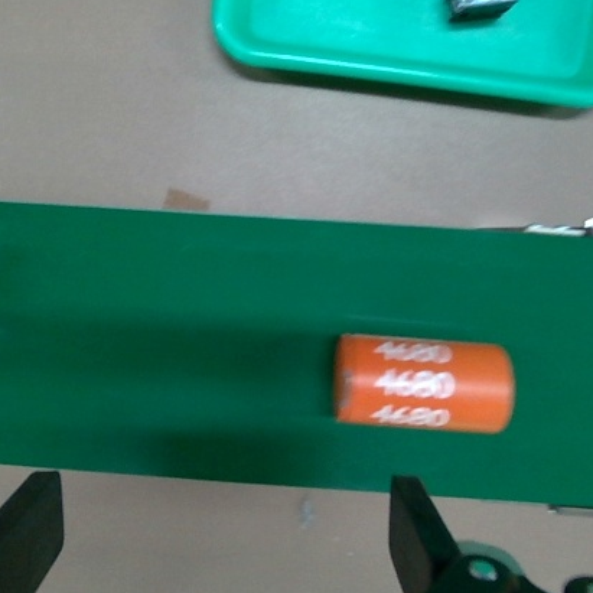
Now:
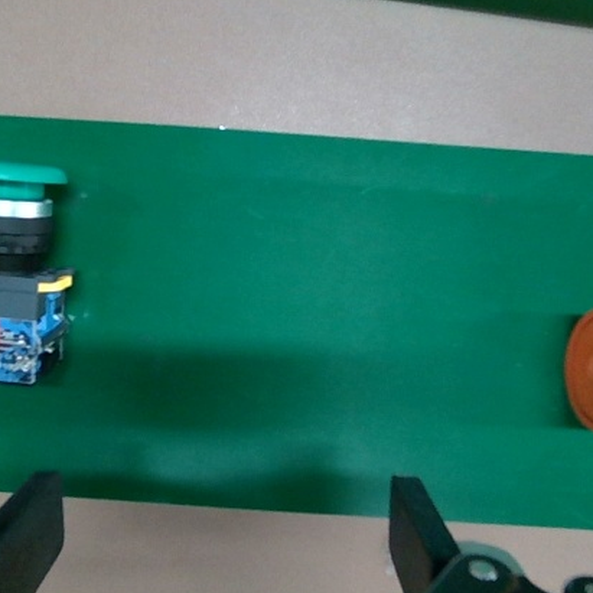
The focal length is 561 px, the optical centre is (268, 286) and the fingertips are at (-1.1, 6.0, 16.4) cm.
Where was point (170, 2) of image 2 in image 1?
[107, 93]
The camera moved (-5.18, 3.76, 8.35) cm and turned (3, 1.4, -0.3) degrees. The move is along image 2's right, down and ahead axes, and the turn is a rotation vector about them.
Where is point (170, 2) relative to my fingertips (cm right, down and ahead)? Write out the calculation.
In image 1: (107, 93)
Lens distortion: small
Without the rotation = (107, 93) rotated by (-3, -1.4, 0.3) degrees = (96, 123)
Disparity in y = 123 - 2 = 121 px
Pixels from centre = 123 - 286 = -163 px
Depth = (focal length · move down - pixels from centre · move ahead) / disparity = (561 · 3.76 - (-163) · 8.35) / 121 = (2109.36 - (-1361.05)) / 121 = 3470.41 / 121 = 28.7 cm
Right of the camera ≈ -5.0 cm
Down from the camera ≈ -14.7 cm
From the fingertips = (right, down, depth) - fingertips = (-5.0, -14.7, 28.7) - (-1.1, 6.0, 16.4) = (-3.9, -20.7, 12.3) cm
If I closed now, would that point be between the fingertips? no
